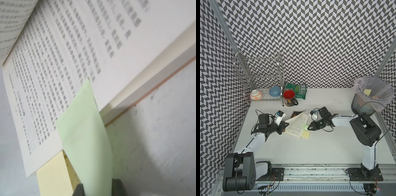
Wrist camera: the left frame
### How far is the open page at (x=70, y=36) from me, looking through this camera? Give it in centimetres.
~10.2 centimeters

### Distance of the spot at (x=69, y=62) relative to the open page at (x=70, y=36)? Give it in centimetres.
~1.6 centimeters

### Is it the case that the spot at (x=90, y=174) is closer to the camera than the spot at (x=24, y=160)? Yes or no?
Yes

### From the camera's point of view, which is nearer: the spot at (x=69, y=62) or the spot at (x=0, y=148)?
The spot at (x=69, y=62)

### What's the length of the vector from the spot at (x=110, y=142) to the spot at (x=118, y=138)? Give it in centimetres.
~0.7 centimeters

### Now determine: the spot at (x=118, y=138) or the spot at (x=19, y=81), which is farther from the camera?
The spot at (x=19, y=81)

